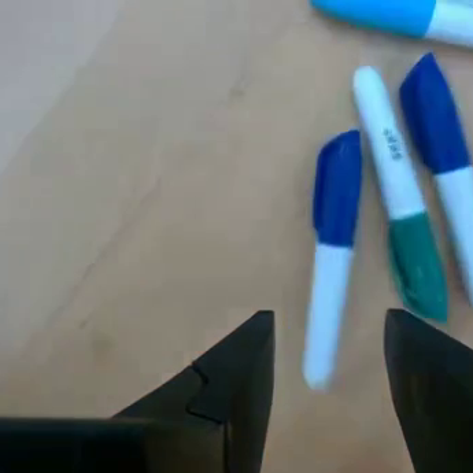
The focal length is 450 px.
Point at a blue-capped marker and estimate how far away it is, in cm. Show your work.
Pixel: (340, 159)
Endpoints: (319, 389), (342, 135)
Size in the image = √((342 − 319)² + (389 − 135)²) = 255 px
Physical size ≈ 9.2 cm
Distance = focal length × physical size ÷ size in the image = 450 × 9.2 ÷ 255 = 16.2 cm
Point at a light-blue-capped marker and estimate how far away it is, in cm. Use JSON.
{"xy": [453, 22], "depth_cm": 14.2}
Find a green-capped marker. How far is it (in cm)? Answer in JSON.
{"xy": [416, 262], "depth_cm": 15.2}
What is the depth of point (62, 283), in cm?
16.6
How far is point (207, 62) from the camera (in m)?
0.156
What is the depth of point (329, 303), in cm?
15.7
